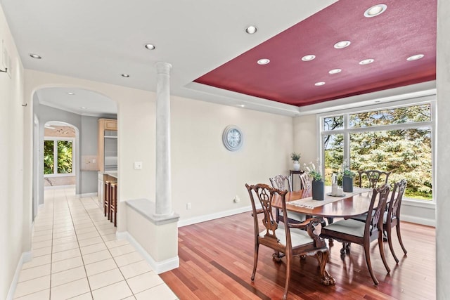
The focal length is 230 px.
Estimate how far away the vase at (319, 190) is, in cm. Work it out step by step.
Edges: (318, 179), (318, 200)
True size ≈ 27.4 cm
Size in pixels = 200 - 179 = 21 px
Distance from the camera = focal length · true size / size in pixels = 230 · 27.4 / 21 = 300.1 cm
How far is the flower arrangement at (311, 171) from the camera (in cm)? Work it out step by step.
Edges: (303, 164), (322, 179)
True size ≈ 32.8 cm
Size in pixels = √((322 - 303)² + (179 - 164)²) = 24 px
Distance from the camera = focal length · true size / size in pixels = 230 · 32.8 / 24 = 314.3 cm
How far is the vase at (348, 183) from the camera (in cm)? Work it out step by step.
Edges: (347, 175), (347, 192)
True size ≈ 27.6 cm
Size in pixels = 192 - 175 = 17 px
Distance from the camera = focal length · true size / size in pixels = 230 · 27.6 / 17 = 373.4 cm
